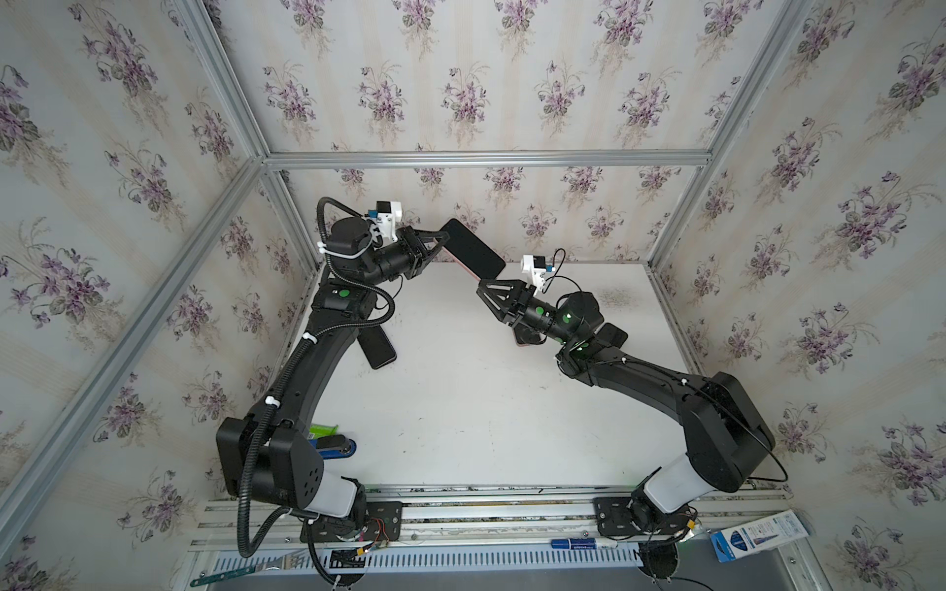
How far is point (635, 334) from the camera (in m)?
1.069
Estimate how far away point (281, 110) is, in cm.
93.0
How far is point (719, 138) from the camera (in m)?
0.948
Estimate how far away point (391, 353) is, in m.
0.987
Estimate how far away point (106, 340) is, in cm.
56.6
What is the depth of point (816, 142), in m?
0.724
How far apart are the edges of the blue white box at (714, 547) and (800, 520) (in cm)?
19.3
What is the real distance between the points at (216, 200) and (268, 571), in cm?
77.8
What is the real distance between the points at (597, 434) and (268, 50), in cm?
119.0
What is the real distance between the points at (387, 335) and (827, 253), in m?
1.021
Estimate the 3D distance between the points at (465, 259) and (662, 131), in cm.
69.3
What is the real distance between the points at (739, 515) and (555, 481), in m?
0.393
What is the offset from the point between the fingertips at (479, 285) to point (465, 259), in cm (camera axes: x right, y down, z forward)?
-2.7, -5.0, -0.9
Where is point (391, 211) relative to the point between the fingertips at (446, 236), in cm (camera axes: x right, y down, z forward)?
-10.0, -4.0, -3.3
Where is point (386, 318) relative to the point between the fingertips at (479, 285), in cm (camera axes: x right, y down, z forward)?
-14.5, 5.5, -15.6
